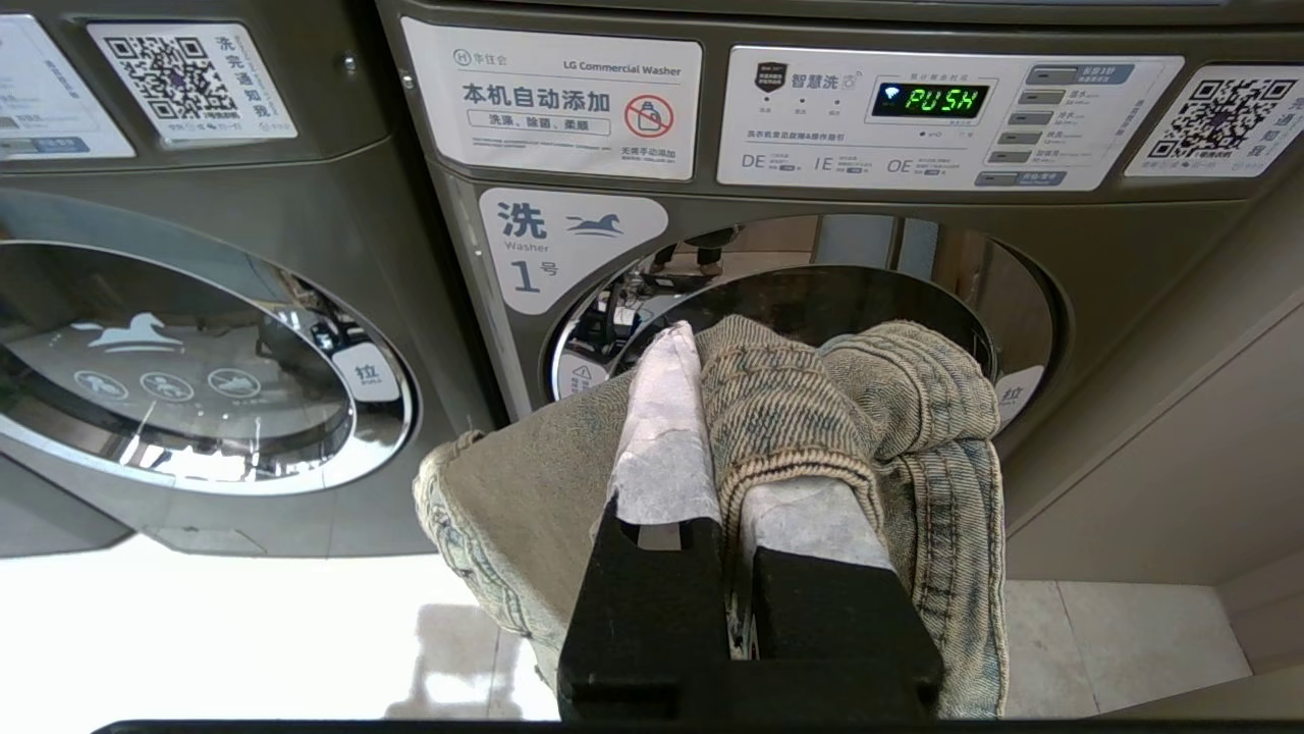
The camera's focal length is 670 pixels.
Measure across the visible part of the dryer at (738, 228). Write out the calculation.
Real size ≈ 63.3 cm
Edges: (453, 228), (1231, 228)
Size in the image = 1231 - 453 = 778 px
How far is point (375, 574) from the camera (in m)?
1.170
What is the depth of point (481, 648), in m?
1.109
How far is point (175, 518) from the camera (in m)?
1.023
